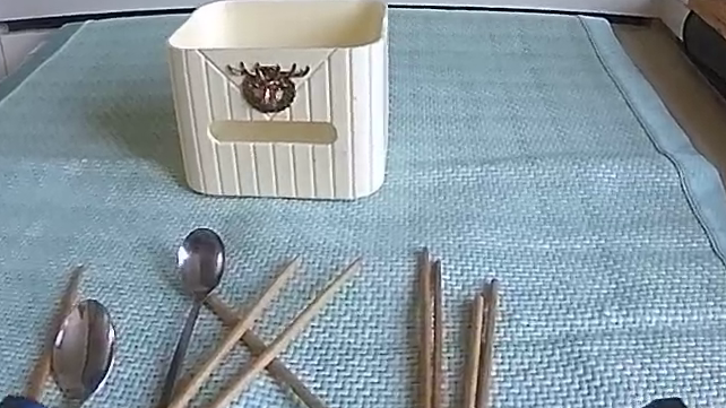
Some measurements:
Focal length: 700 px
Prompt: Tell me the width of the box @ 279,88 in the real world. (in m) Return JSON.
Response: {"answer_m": 0.159}

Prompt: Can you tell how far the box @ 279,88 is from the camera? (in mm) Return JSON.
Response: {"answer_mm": 494}

